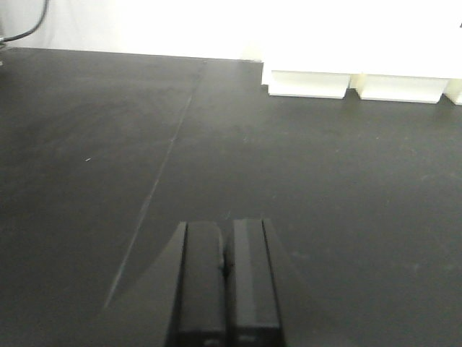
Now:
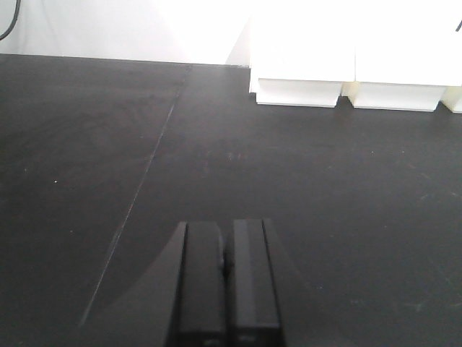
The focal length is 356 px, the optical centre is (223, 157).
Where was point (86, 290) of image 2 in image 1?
[122, 246]
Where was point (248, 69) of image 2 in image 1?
[261, 63]
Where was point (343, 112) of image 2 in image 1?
[350, 103]
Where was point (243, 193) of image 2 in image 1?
[257, 171]
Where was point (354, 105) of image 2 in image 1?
[361, 97]
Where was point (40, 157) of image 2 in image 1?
[73, 139]
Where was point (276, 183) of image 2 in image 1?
[287, 164]
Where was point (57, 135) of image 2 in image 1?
[86, 120]
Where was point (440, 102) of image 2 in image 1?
[443, 94]
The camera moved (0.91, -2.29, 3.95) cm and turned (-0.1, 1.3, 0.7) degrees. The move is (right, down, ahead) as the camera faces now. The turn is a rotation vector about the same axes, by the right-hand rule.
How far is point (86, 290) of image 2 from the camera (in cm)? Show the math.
Same point in image 1: (122, 246)
Lens distortion: small
Without the rotation = (122, 246) rotated by (0.1, -1.3, -0.7) degrees = (114, 247)
Parallax in y = 247 - 290 = -43 px
Pixels from centre = 247 - 157 = 90 px
Depth = (focal length * move down - pixels from centre * move ahead) / parallax = (356 * (-2.29) - 90 * 3.95) / (-43) = (-815.24 - 355.5) / (-43) = -1170.74 / (-43) = 27.2 cm
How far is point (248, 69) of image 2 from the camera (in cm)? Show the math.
Same point in image 1: (261, 63)
Lens distortion: small
Without the rotation = (261, 63) rotated by (0.1, -1.3, -0.7) degrees = (252, 62)
Parallax in y = 62 - 69 = -7 px, too small to triangulate
Depth ≈ 73.4 cm
